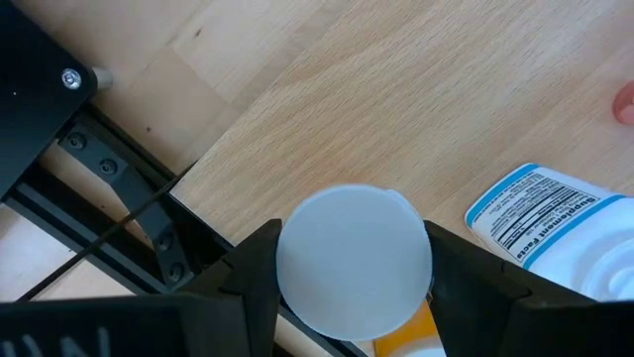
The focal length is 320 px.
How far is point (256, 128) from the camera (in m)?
0.161
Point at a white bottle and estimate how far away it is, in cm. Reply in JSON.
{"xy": [551, 221], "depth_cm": 13.0}
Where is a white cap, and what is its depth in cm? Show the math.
Location: (355, 249)
Edge pixels: (276, 262), (431, 262)
Size in the image = 431 - 276 = 155 px
Physical size ≈ 4.4 cm
Depth = focal length · physical size / size in the image = 320 · 4.4 / 155 = 9.1 cm
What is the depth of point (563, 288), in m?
0.062
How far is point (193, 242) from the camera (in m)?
0.173
